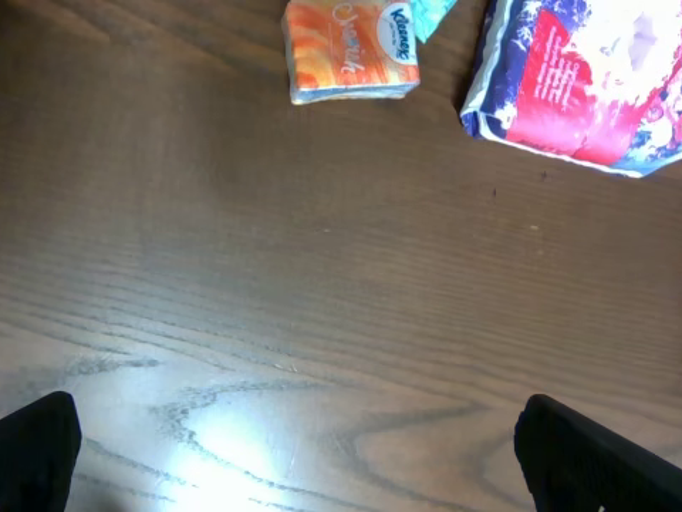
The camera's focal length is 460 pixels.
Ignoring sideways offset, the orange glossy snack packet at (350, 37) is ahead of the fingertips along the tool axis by 8 inches.
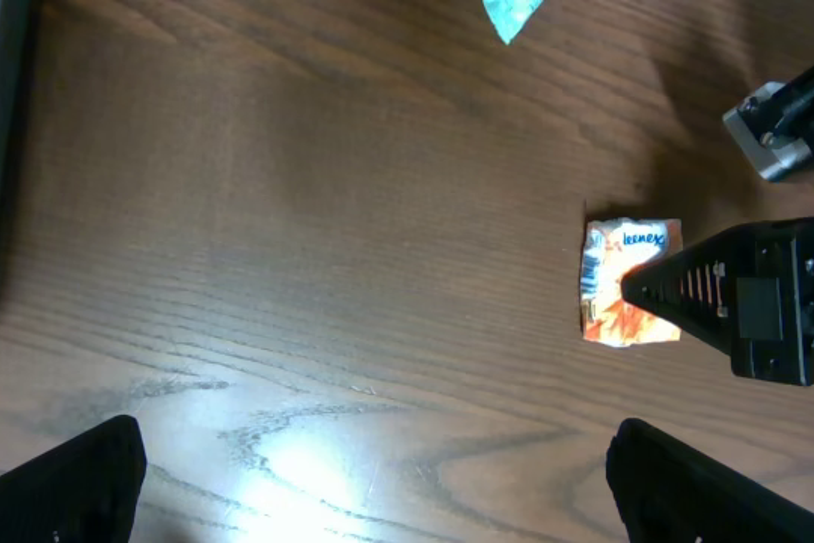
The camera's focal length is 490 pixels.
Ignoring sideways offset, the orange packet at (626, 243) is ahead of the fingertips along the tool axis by 8 inches.
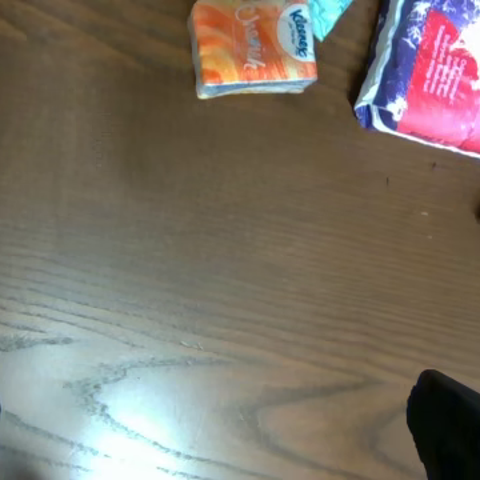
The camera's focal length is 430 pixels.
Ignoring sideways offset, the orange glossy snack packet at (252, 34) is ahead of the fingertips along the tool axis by 8 inches.
